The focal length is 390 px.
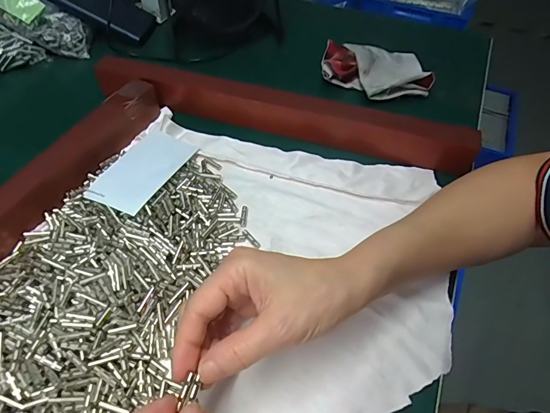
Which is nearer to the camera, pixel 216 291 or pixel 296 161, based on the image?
pixel 216 291

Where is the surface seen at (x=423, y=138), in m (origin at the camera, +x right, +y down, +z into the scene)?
(0.136, -0.062, 0.358)

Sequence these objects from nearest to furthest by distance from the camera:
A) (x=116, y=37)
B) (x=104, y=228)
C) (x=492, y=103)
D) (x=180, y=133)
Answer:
(x=104, y=228) → (x=180, y=133) → (x=116, y=37) → (x=492, y=103)

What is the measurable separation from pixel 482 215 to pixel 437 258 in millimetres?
45

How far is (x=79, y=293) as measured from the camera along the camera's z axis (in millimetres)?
272

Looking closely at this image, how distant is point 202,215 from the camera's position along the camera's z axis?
0.333 m

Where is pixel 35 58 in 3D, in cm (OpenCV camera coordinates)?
(-29.6, -18.3, 46.7)

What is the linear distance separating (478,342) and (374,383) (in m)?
0.821

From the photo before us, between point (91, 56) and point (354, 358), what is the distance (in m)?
0.464

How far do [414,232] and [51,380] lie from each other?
0.254 metres

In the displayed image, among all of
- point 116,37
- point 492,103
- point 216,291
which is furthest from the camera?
point 492,103

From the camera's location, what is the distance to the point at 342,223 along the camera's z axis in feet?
1.116

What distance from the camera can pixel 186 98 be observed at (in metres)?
0.418

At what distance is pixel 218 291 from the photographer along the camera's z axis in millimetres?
216

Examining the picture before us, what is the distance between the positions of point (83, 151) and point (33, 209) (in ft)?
0.221

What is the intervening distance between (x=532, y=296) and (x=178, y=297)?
868 mm

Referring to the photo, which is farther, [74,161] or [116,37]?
[116,37]

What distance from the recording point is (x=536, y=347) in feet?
2.928

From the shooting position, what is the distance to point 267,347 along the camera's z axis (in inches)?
8.00

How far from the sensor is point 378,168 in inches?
14.98

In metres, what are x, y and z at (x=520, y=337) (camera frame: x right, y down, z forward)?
(0.562, 0.300, 0.907)

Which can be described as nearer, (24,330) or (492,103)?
(24,330)

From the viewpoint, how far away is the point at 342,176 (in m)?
0.374
